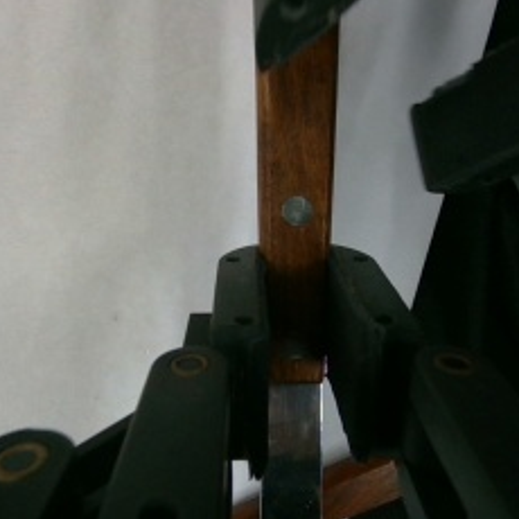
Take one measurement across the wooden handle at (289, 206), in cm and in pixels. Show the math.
True size ≈ 1.2 cm
Edges: (260, 206), (330, 206)
Apparent size = 330 - 260 = 70 px
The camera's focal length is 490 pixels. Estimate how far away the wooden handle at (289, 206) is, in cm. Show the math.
Depth = focal length * true size / apparent size = 490 * 1.2 / 70 = 8.4 cm
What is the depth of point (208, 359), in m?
0.067
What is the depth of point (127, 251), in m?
0.141
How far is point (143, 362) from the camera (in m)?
0.147
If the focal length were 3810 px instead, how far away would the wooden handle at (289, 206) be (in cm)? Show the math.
Depth = focal length * true size / apparent size = 3810 * 1.2 / 70 = 65.3 cm
